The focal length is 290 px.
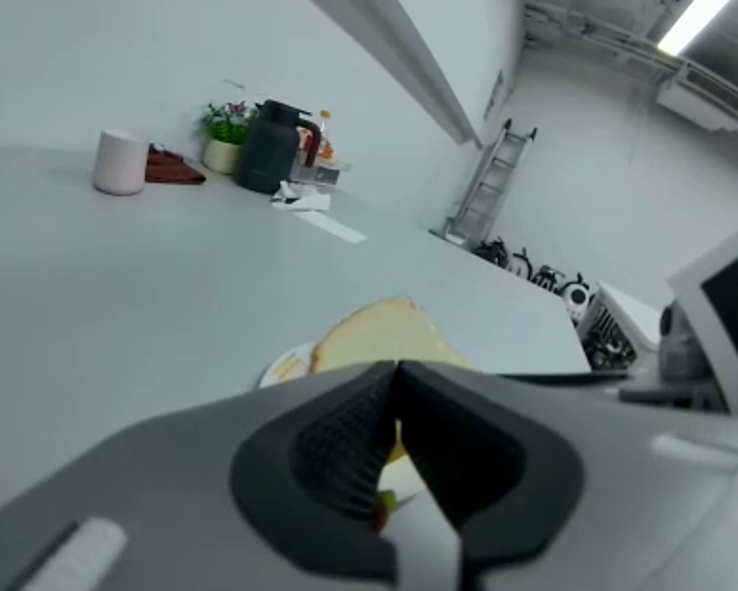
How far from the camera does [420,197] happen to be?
7.480ft

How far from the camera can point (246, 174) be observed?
583mm

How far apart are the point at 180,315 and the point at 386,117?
4.500ft

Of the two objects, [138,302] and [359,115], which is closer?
[138,302]

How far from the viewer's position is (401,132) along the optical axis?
1.45 metres

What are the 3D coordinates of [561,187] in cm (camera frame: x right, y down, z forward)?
(226.0, -115.8, 277.2)

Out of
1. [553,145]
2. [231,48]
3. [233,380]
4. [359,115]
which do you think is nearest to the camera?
[233,380]

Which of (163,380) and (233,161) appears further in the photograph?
(233,161)

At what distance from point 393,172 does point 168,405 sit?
1.70m

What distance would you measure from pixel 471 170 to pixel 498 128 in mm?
641

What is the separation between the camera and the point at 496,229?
3.24m

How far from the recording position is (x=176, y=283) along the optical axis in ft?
0.89

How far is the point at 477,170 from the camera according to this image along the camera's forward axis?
3082mm

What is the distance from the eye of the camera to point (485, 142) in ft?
9.31

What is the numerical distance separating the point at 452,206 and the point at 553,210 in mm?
1228

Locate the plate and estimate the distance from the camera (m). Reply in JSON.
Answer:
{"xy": [287, 366], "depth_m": 0.236}

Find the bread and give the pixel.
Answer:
(384, 332)

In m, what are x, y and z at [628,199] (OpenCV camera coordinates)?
(3.012, -0.941, 2.474)

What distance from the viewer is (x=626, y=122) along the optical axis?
2.18m
